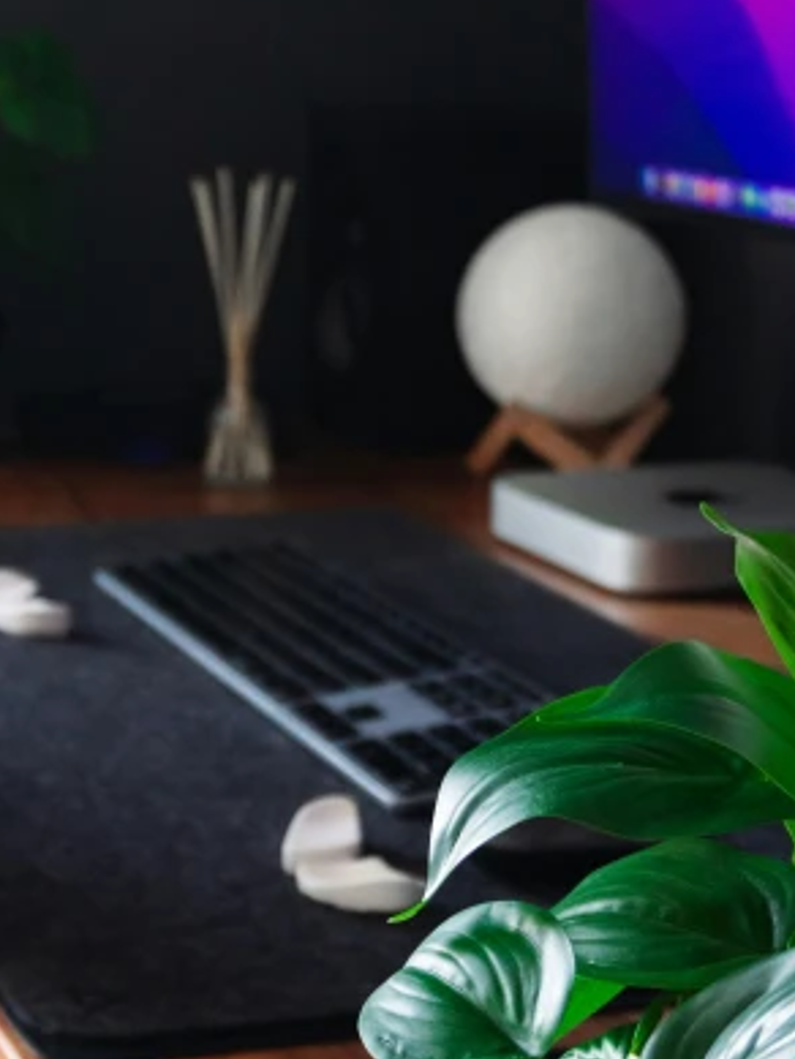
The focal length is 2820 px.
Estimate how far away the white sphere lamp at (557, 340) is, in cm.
202.1
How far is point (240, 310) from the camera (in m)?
2.154
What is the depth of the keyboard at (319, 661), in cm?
144.0
